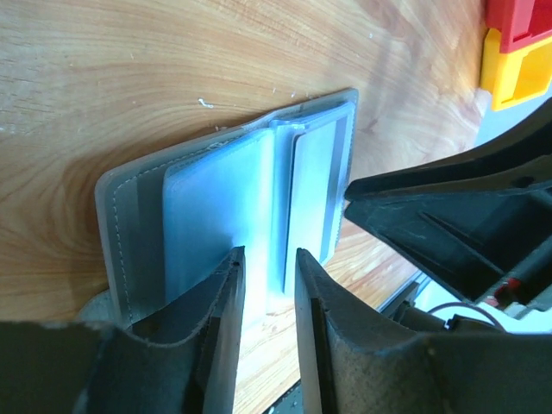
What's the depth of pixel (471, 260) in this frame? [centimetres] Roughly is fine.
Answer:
19 centimetres.
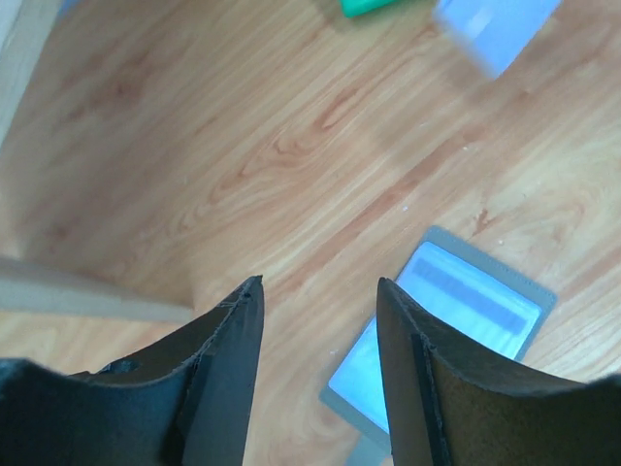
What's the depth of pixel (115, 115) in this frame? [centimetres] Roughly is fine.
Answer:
44 centimetres.
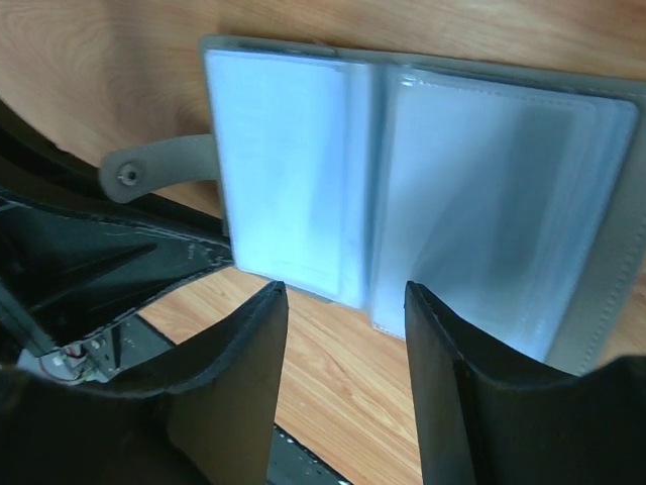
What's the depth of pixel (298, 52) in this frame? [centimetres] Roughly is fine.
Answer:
15 centimetres.
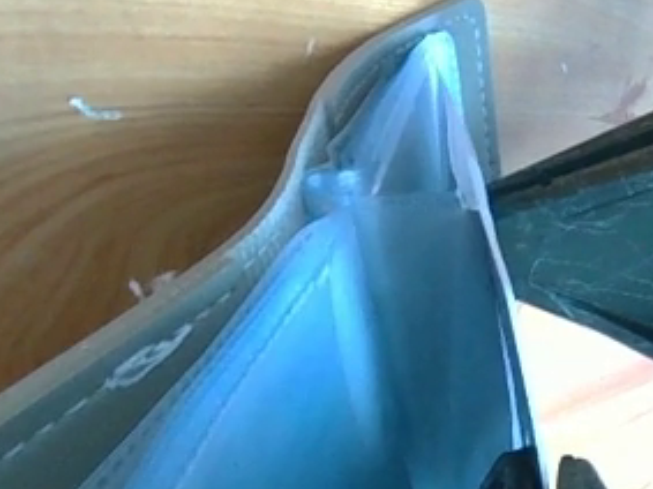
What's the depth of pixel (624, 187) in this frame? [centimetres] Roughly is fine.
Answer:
16 centimetres.
